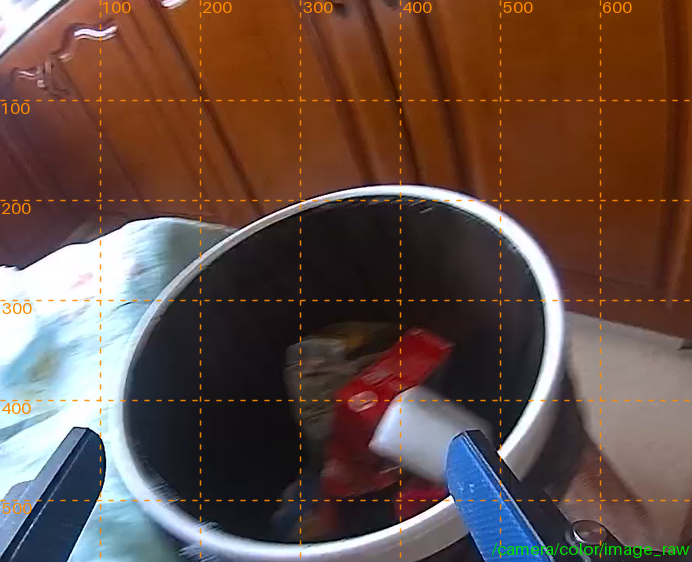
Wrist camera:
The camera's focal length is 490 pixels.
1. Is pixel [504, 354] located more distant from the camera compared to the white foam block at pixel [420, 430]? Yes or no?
Yes
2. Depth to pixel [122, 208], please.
About 51.6 inches
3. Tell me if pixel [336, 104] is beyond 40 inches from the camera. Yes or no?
No
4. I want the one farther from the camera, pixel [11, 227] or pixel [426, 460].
Pixel [11, 227]
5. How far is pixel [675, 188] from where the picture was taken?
About 19.3 inches
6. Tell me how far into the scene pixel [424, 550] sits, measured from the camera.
About 5.5 inches
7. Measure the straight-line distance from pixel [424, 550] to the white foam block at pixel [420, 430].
About 3.0 inches
